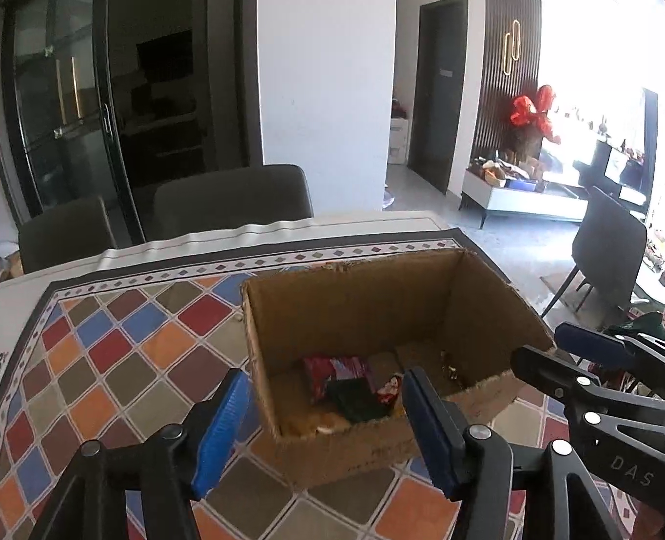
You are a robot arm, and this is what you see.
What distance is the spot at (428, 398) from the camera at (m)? 0.089 m.
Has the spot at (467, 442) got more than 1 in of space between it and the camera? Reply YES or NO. YES.
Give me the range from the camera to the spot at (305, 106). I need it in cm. 116.4 cm.
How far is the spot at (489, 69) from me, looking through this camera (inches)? 69.6 in.
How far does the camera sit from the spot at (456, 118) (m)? 2.496 m.
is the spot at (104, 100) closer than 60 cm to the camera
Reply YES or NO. NO.
